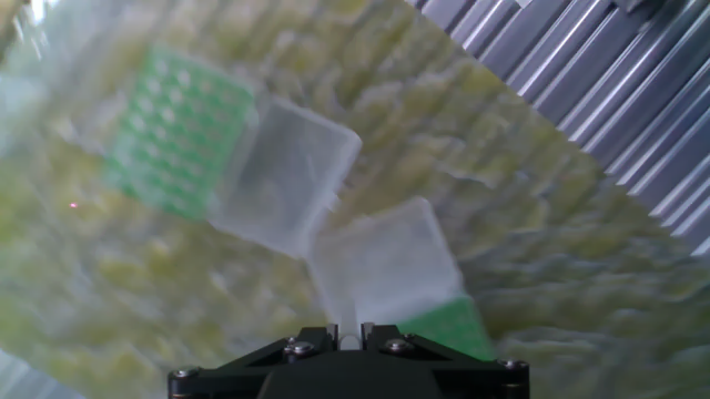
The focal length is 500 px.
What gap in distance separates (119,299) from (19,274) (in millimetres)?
115

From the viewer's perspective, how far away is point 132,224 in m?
0.56

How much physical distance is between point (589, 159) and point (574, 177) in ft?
0.09

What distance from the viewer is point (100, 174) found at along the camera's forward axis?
55.0 cm

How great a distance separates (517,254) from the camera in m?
0.59

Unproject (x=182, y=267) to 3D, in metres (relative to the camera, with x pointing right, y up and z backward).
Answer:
(-0.203, -0.084, -0.580)

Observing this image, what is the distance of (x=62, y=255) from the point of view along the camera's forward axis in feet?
1.88

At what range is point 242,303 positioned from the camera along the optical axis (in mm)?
593

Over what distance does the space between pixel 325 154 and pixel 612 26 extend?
1.092ft

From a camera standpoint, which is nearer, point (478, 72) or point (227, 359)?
point (478, 72)

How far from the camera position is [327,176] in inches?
21.96

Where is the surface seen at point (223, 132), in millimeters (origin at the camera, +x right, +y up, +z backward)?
(-110, 51, -411)

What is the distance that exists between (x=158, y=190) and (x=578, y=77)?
44.0cm

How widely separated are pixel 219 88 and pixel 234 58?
0.13 meters

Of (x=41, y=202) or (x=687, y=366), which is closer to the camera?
(x=41, y=202)

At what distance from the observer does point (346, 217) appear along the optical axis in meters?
0.57

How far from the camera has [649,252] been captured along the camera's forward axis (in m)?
0.59

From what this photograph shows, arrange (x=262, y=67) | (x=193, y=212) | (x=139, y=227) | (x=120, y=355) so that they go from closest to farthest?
(x=193, y=212), (x=262, y=67), (x=139, y=227), (x=120, y=355)

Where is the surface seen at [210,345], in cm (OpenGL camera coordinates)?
(-17.9, -18.1, -60.6)

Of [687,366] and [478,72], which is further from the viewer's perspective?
[687,366]

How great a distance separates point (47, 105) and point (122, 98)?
0.262 ft

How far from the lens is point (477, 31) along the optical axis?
52.6 centimetres

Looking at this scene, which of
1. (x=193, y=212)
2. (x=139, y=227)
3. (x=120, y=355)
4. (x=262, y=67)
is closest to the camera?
(x=193, y=212)
